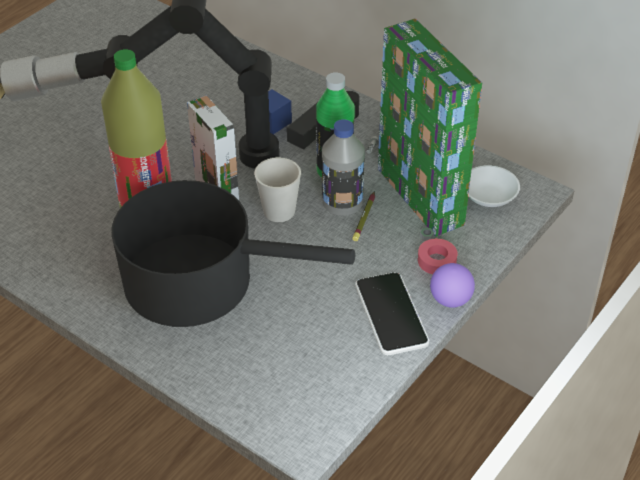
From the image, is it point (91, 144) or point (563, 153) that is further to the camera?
point (563, 153)

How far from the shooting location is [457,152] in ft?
5.487

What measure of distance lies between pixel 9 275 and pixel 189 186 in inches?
12.27

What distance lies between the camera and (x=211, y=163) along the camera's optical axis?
1.762 metres

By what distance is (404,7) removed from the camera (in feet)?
7.087

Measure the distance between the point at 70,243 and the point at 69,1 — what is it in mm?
702

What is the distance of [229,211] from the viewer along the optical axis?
171.2cm

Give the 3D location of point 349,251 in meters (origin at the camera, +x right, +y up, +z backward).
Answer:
(0.041, -0.016, -1.557)

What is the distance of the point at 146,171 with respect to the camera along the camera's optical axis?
1.706m

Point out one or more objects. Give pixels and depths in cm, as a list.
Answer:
- cup (278, 187): 174.2 cm
- phone (391, 313): 165.7 cm

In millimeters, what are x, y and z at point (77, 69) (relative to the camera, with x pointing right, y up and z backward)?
(-385, 270, -1771)

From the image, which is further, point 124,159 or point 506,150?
point 506,150

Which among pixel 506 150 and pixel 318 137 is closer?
pixel 318 137

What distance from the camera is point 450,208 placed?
175.3 centimetres

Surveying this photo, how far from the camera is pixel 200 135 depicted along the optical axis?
1.755 metres

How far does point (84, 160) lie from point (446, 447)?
43.22 inches

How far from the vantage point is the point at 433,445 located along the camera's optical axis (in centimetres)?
252.3

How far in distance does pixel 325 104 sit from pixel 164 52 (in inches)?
19.41
